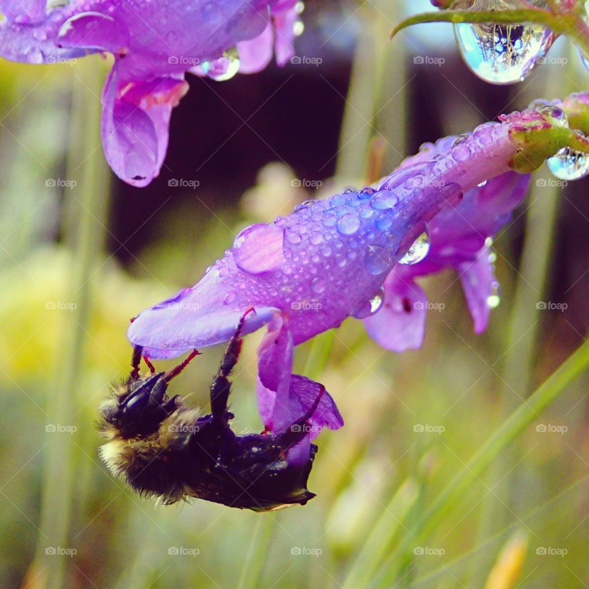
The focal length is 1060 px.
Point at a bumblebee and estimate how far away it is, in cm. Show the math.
Location: (199, 444)
Endpoints: (101, 409), (313, 494)
Size in the image = sqrt((313 - 101)**2 + (494 - 409)**2) = 228 px
Real size ~ 1.4 cm
Distance = focal length * real size / size in the image = 1060 * 1.4 / 228 = 6.5 cm
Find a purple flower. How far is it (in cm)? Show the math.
Location: (354, 260)
Endpoints: (149, 355), (566, 131)
Size in the image = sqrt((566 - 149)**2 + (355 - 131)**2) = 473 px
Real size ~ 2.9 cm
Distance = focal length * real size / size in the image = 1060 * 2.9 / 473 = 6.5 cm
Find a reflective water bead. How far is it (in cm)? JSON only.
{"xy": [416, 250], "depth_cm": 6.9}
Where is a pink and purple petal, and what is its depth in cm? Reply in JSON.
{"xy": [138, 125], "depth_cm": 7.2}
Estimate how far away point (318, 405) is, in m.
0.065
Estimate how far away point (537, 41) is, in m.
0.065
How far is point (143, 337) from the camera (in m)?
0.062
